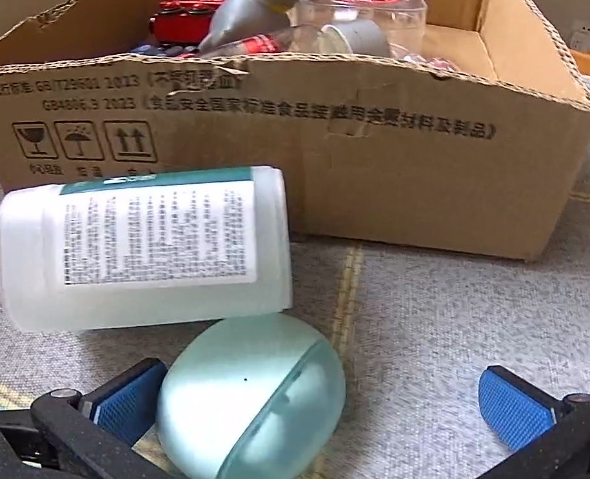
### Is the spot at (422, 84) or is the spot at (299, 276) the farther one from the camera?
spot at (299, 276)

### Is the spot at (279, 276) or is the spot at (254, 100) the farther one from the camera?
spot at (254, 100)

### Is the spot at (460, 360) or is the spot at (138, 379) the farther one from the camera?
spot at (460, 360)

